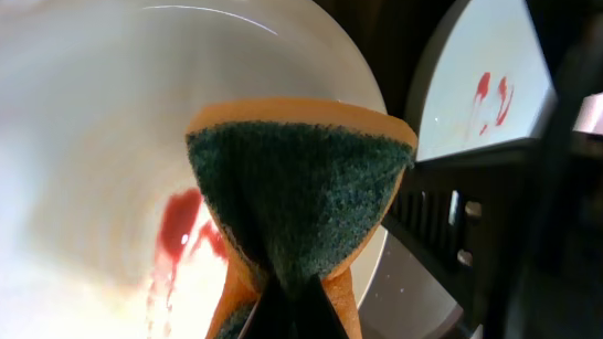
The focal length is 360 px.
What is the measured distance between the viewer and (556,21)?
113mm

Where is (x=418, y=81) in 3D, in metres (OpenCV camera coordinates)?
(0.064, -0.049, 0.198)

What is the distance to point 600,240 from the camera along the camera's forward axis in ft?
0.321

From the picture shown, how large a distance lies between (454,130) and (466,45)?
0.051 m

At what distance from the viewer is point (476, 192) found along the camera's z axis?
0.455 feet

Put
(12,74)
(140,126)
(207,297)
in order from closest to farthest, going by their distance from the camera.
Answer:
(12,74) → (140,126) → (207,297)

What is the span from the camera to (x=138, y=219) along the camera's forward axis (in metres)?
0.127

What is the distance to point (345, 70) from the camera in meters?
0.162

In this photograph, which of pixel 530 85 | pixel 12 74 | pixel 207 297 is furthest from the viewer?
pixel 530 85

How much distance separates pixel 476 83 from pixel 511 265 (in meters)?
0.140

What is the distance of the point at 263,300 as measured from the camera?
77mm

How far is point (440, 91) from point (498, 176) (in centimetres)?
8.8

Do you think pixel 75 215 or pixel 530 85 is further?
pixel 530 85

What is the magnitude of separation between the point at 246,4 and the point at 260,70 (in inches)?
0.94

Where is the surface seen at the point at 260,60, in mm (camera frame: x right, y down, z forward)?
(-16, -43, 140)

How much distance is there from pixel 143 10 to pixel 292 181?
2.93 inches

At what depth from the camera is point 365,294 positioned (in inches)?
8.75

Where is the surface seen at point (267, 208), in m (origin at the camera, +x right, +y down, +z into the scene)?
(-0.008, 0.009, 0.087)

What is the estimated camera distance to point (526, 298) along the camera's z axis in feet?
0.380

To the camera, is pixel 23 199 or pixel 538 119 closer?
pixel 23 199

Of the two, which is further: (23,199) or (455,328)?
(455,328)

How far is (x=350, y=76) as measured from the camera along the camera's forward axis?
0.164m
